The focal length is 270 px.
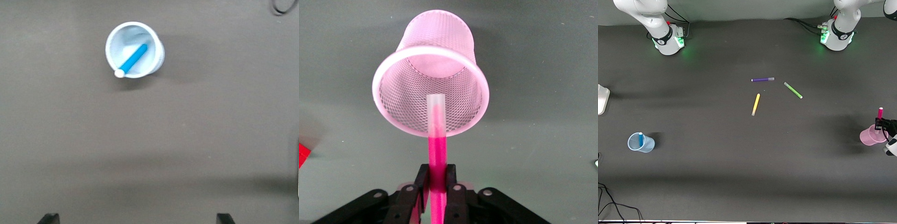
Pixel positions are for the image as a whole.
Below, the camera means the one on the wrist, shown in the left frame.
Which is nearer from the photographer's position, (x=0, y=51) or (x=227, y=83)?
(x=227, y=83)

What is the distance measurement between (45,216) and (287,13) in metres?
0.524

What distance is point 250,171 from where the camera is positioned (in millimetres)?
547

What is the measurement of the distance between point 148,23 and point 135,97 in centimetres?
14.7

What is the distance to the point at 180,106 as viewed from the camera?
21.61 inches

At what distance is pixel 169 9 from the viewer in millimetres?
524

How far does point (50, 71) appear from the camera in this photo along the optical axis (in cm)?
58.1

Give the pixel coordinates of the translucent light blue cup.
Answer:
(155, 44)

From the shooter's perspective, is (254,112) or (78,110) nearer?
(254,112)

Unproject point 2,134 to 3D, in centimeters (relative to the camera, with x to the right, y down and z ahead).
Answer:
(-34.7, 5.5, 62.5)

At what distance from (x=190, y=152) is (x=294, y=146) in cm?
20.7

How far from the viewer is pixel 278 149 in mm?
532

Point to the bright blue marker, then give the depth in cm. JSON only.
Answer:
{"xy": [133, 60], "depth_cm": 46.7}

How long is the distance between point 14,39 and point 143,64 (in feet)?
0.953

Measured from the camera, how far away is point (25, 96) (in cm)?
60.0

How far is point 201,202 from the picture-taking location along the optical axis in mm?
574

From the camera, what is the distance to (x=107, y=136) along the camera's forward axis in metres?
0.584

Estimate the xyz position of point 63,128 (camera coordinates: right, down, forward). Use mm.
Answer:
(-193, 38, 598)
